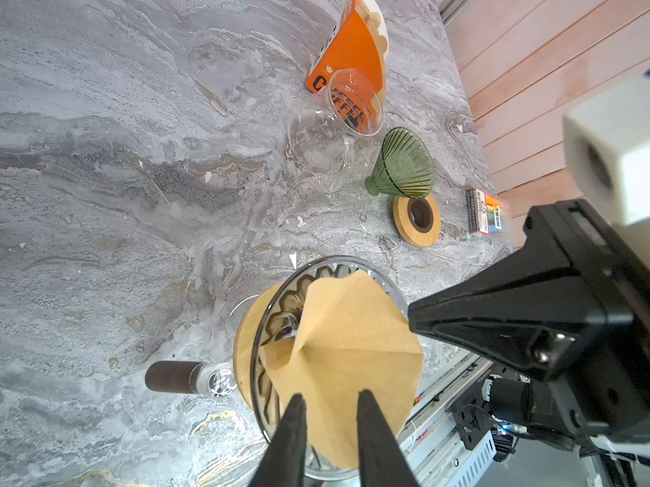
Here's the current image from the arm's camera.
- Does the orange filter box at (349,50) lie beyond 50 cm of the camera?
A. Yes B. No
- B. No
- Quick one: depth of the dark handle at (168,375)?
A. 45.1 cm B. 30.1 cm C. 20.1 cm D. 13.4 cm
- C. 20.1 cm
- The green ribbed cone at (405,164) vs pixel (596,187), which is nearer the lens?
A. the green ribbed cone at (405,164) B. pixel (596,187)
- B. pixel (596,187)
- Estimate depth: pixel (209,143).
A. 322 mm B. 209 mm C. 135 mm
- A. 322 mm
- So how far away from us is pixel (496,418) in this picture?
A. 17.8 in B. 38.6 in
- A. 17.8 in
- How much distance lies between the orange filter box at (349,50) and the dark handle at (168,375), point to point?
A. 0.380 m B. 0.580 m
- A. 0.380 m
